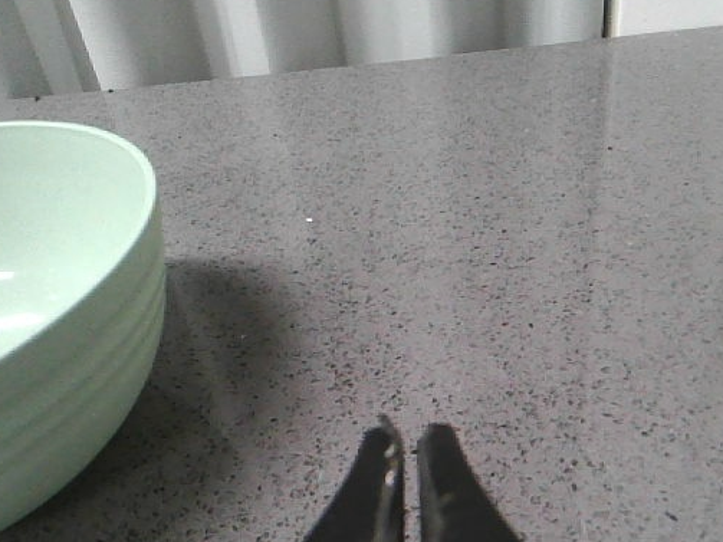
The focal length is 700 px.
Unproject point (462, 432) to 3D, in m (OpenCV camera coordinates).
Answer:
(0.038, 0.061, 0.262)

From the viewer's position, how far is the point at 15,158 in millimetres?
315

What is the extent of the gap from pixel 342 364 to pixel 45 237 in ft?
0.48

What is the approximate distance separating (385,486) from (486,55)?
21.63 inches

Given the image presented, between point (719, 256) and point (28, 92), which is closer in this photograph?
point (719, 256)

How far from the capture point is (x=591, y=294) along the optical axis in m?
0.32

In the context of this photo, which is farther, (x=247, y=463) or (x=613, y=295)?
(x=613, y=295)

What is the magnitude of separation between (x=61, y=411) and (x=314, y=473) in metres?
0.09

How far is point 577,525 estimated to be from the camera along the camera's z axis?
224mm

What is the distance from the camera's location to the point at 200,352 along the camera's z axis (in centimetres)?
32.2

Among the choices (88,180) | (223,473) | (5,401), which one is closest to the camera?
(5,401)

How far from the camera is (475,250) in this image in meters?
0.36

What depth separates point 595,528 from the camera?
8.73 inches

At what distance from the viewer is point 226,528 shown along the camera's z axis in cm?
24.3

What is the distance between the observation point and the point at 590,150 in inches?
16.83

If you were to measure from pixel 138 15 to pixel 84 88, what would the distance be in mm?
93

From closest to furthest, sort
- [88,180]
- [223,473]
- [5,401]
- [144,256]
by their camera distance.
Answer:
[5,401] < [144,256] < [223,473] < [88,180]

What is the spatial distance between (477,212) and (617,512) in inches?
7.80

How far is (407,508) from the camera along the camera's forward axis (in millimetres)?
91

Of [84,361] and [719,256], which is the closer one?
[84,361]

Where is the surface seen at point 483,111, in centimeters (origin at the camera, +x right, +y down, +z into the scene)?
(8.6, -11.3, 49.6)

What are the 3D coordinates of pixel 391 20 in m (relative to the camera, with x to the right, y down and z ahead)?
(0.026, -0.211, 0.602)

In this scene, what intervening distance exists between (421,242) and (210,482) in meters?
0.17
